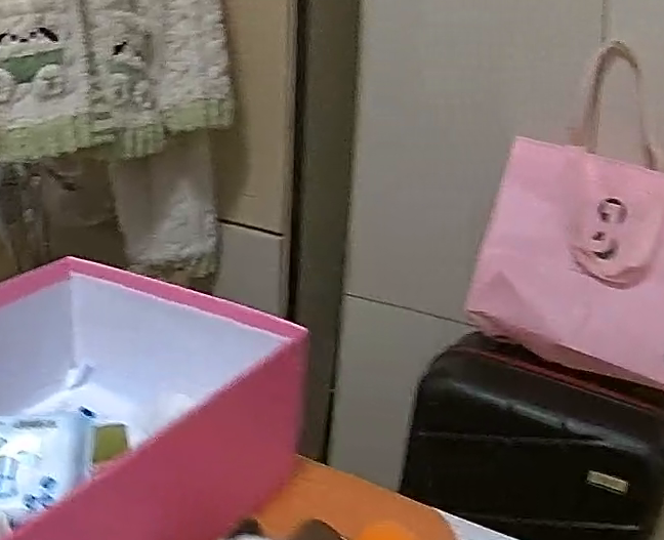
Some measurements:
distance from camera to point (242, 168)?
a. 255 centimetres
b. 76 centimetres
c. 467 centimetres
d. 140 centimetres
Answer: d. 140 centimetres
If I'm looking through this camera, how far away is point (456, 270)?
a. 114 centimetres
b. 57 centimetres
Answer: a. 114 centimetres
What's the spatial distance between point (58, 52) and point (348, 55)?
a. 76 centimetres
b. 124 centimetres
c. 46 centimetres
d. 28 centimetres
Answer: c. 46 centimetres
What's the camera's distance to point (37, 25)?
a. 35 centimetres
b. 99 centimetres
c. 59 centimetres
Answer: b. 99 centimetres
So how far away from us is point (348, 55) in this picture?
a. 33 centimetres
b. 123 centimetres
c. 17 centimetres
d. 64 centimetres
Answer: b. 123 centimetres
